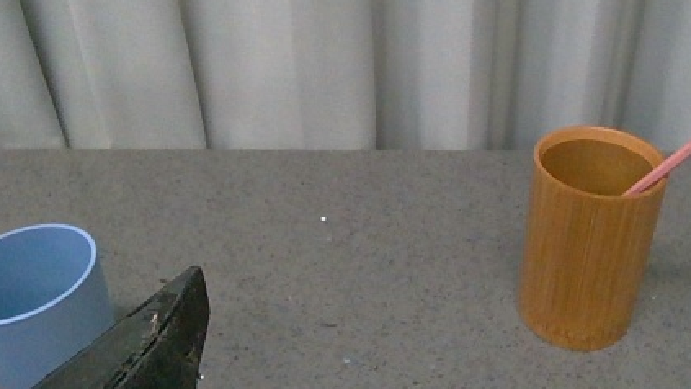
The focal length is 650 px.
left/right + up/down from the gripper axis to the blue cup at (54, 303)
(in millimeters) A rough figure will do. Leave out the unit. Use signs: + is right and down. [-192, 172]
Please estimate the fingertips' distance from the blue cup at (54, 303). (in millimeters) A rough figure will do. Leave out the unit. 309
